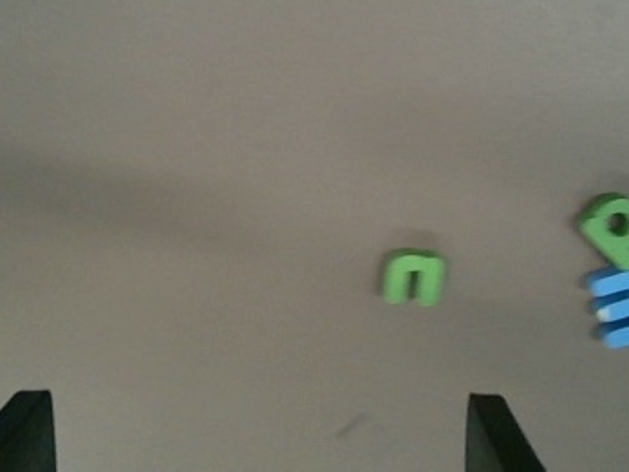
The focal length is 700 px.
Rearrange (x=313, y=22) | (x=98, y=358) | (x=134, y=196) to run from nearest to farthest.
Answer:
(x=313, y=22) → (x=134, y=196) → (x=98, y=358)

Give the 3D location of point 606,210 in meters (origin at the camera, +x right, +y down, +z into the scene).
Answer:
(0.125, -0.011, 0.301)

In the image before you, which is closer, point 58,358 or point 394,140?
point 394,140

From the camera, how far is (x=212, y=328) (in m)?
0.334

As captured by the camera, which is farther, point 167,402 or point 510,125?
point 167,402

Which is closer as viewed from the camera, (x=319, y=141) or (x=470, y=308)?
(x=319, y=141)

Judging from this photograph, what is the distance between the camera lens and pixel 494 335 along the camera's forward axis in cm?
33.4

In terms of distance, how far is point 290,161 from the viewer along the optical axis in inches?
11.92

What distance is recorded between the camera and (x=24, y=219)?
0.314 metres

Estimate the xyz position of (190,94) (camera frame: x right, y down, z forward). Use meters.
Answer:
(-0.052, -0.060, 0.292)

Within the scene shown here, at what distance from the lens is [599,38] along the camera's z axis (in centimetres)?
28.2

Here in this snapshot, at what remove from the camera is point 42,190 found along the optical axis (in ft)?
1.012

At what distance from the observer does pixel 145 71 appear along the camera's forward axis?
0.288m

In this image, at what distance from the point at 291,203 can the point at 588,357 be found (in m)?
0.159

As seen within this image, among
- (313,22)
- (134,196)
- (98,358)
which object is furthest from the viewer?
(98,358)

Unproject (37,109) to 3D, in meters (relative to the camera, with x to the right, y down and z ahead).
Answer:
(-0.119, -0.054, 0.294)

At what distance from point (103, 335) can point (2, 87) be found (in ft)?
0.403

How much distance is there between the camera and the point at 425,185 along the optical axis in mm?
307

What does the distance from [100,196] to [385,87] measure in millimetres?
134

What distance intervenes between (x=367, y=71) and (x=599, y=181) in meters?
0.113

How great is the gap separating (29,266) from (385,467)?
199 millimetres

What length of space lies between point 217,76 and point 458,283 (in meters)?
0.142

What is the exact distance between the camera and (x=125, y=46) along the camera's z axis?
0.933 ft
